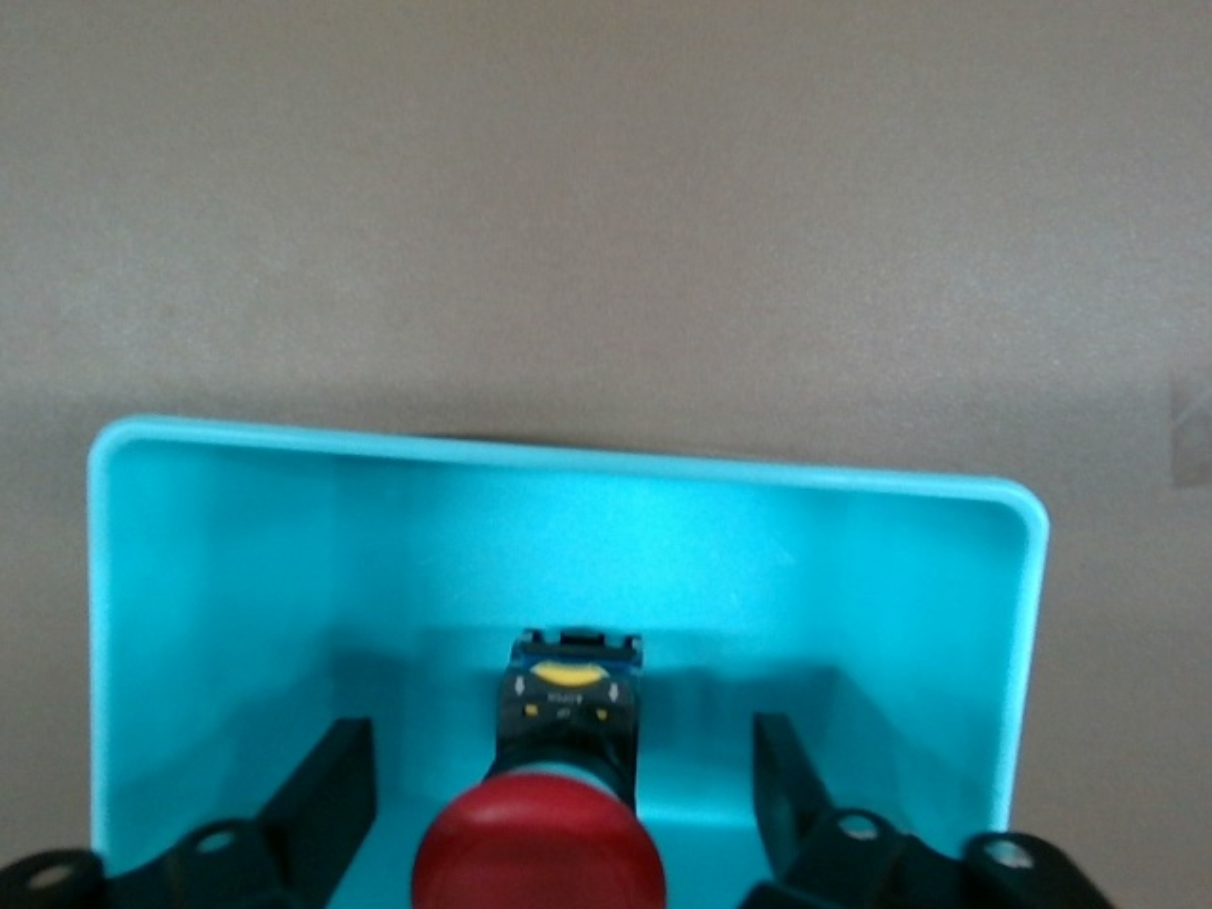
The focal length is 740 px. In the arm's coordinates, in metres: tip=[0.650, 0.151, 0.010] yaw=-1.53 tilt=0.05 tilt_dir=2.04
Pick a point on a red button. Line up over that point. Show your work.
Red button: pixel (538, 855)
Going straight down, the gripper lands at: (574, 700)
Gap right in the image ≈ 0.002 m
Gap up in the image ≈ 0.012 m, ignoring height (the point only appears below the landing spot because of the viewpoint)
Image right, in the arm's axes = (cos(yaw), sin(yaw)) = (cos(-1.53), sin(-1.53)) = (0.041, -0.999)
Image up, in the arm's axes = (-sin(yaw), cos(yaw)) = (0.999, 0.041)
Move = gap right × image right + gap up × image up = 0.002 × (0.041, -0.999) + 0.012 × (0.999, 0.041) = (0.012, -0.002) m
New position = tip + move = (0.650, 0.151) + (0.012, -0.002) = (0.662, 0.149) m
Distance to move = √(0.012² + (-0.002)²) = 0.012 m
Already lined up (within 0.02 m)? 0.012 < 0.02, so yes
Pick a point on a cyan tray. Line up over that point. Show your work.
Cyan tray: pixel (211, 567)
Going straight down, the gripper lands at: (574, 700)
Gap right in the image ≈ -0.061 m
Gap up in the image ≈ 0.047 m
Image right, in the arm's axes = (cos(yaw), sin(yaw)) = (cos(-1.53), sin(-1.53)) = (0.041, -0.999)
Image up, in the arm's axes = (-sin(yaw), cos(yaw)) = (0.999, 0.041)
Move = gap right × image right + gap up × image up = -0.061 × (0.041, -0.999) + 0.047 × (0.999, 0.041) = (0.044, 0.063) m
New position = tip + move = (0.650, 0.151) + (0.044, 0.063) = (0.694, 0.214) m
Distance to move = √(0.044² + 0.063²) = 0.077 m
Already lined up (within 0.02 m)? 0.077 ≥ 0.02, so no
